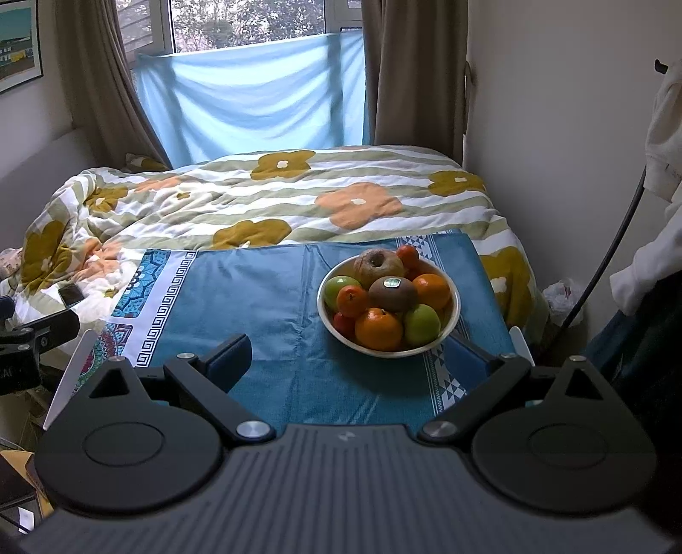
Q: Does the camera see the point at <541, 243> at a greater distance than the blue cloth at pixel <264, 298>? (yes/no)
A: yes
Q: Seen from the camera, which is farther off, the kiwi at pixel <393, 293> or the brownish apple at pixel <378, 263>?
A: brownish apple
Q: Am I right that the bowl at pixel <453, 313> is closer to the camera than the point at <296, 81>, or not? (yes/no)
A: yes
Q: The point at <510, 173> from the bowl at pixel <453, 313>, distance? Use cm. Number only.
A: 100
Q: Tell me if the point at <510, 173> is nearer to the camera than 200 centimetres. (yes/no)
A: yes
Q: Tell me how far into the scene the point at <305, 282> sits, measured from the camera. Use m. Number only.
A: 0.52
